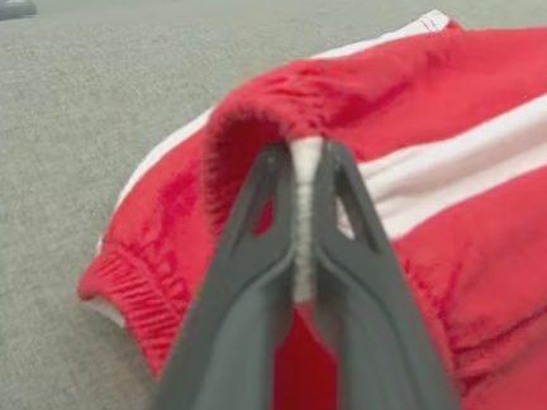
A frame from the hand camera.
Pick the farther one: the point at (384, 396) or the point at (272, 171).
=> the point at (272, 171)
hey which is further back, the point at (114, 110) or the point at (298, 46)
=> the point at (298, 46)
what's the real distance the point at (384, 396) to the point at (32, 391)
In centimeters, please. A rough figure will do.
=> 15 cm
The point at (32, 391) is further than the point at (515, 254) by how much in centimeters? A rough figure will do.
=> 7 cm
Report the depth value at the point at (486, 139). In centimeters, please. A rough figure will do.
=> 12 cm
